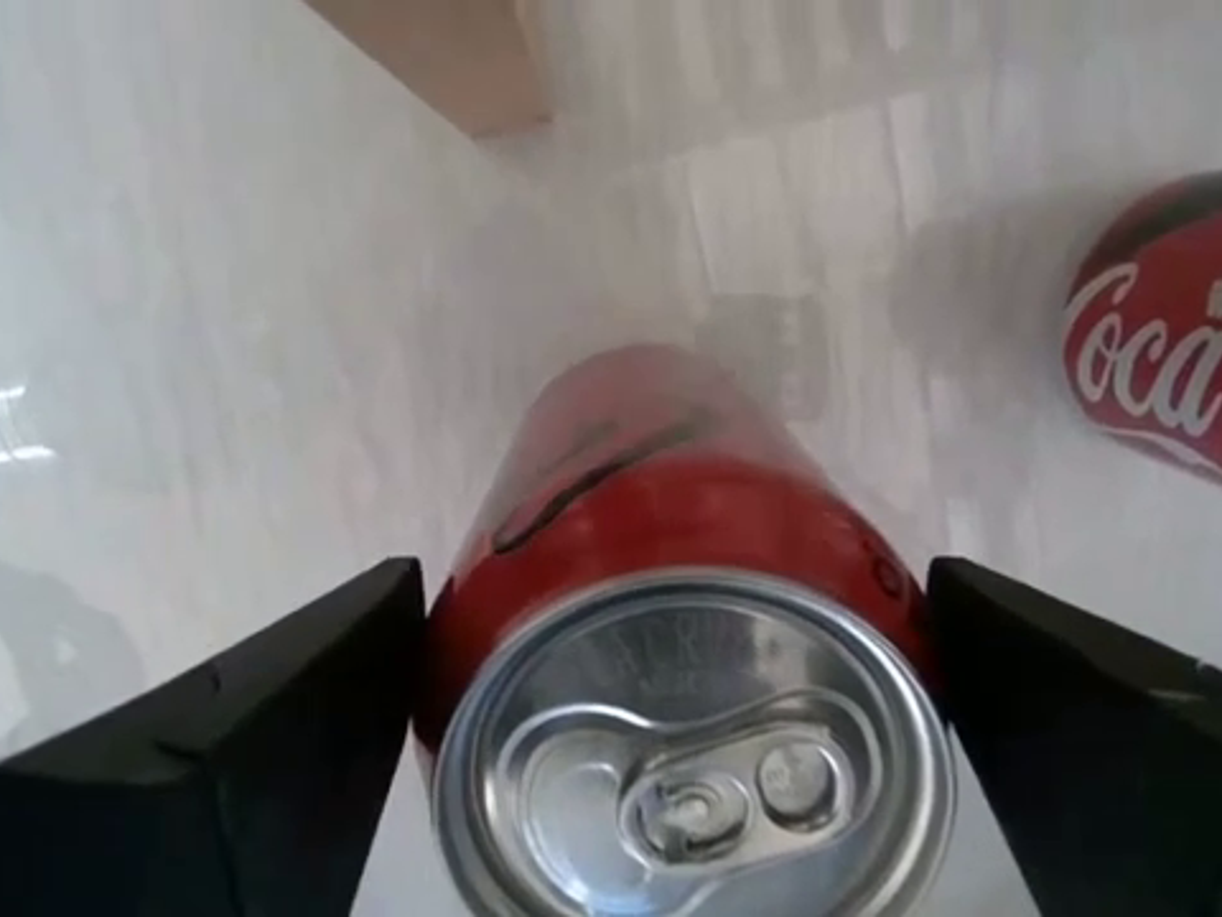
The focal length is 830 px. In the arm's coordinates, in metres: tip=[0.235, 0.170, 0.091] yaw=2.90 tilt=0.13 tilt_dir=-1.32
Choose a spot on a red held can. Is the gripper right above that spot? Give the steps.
Red held can: pixel (678, 538)
Spot straight below the gripper: (691, 595)
Error right in the image ≈ -0.002 m
Error up in the image ≈ 0.015 m
Image right, in the arm's axes = (cos(yaw), sin(yaw)) = (cos(2.90), sin(2.90)) = (-0.971, 0.239)
Image up, in the arm's axes = (-sin(yaw), cos(yaw)) = (-0.239, -0.971)
Move = error right × image right + error up × image up = -0.002 × (-0.971, 0.239) + 0.015 × (-0.239, -0.971) = (-0.002, -0.015) m
Target = tip + move = (0.235, 0.170) + (-0.002, -0.015) = (0.233, 0.155) m
Length of the move = √((-0.002)² + (-0.015)²) = 0.015 m
Lined up (within 0.02 m)? 0.015 < 0.02, so yes
